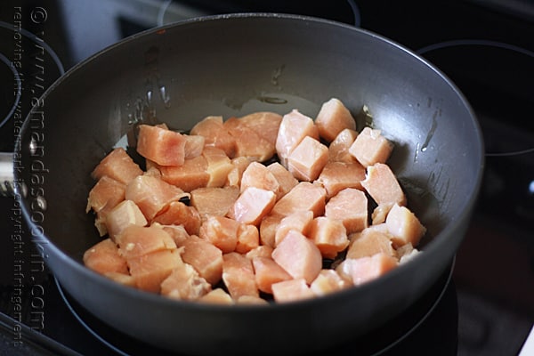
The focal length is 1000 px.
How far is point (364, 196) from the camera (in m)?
0.71
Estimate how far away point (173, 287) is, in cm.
62.9
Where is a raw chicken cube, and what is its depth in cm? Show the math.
Location: (152, 194)
Endpoints: (125, 192), (187, 196)
Span in the image = √((187 − 125)² + (196 − 192)²) = 62 px
Real span ≈ 4.3 cm
Depth = focal length × real span / span in the image = 1000 × 4.3 / 62 = 69.4 cm
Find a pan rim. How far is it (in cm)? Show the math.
Location: (289, 304)
Endpoints: (22, 205), (478, 123)
Span in the image = √((478 − 22)² + (205 − 123)²) = 463 px
Real span ≈ 26.3 cm
Depth = focal length × real span / span in the image = 1000 × 26.3 / 463 = 56.8 cm
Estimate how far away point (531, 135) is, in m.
0.75
